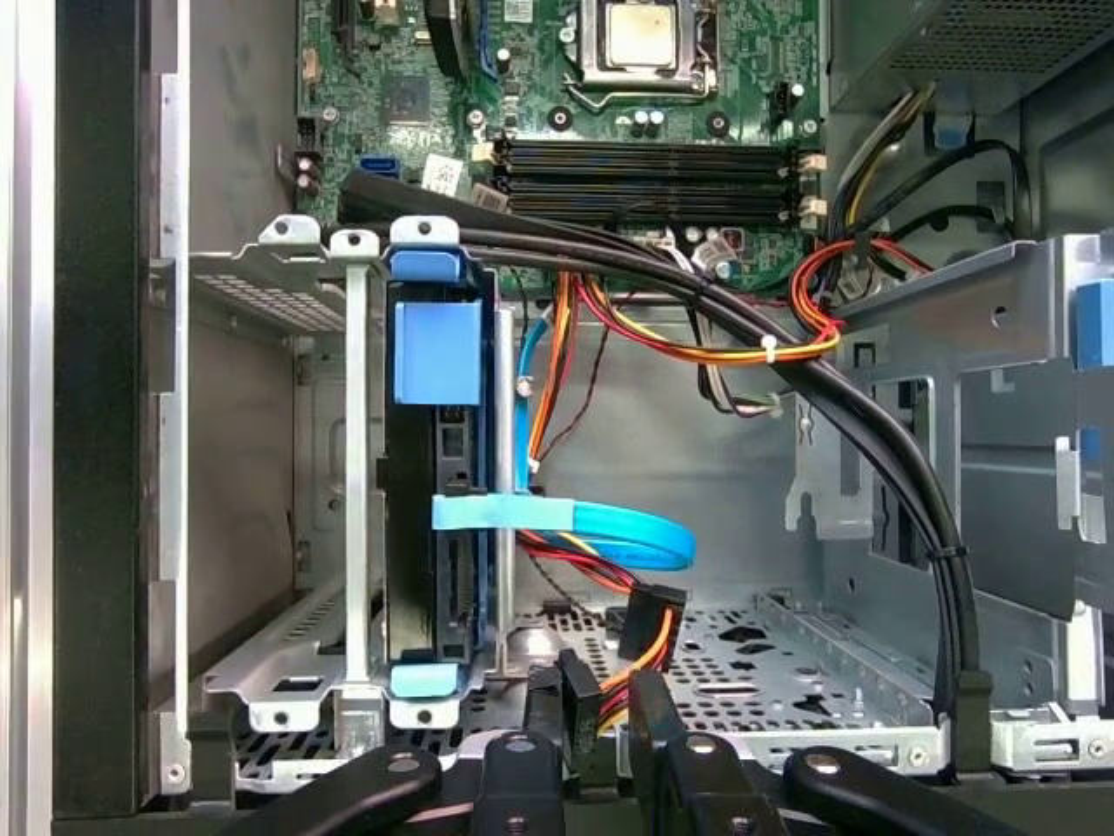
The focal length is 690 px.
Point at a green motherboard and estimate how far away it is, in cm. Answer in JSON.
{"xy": [380, 96], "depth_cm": 31.4}
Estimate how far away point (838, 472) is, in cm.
28.1
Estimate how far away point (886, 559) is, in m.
0.27
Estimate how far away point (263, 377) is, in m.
0.28
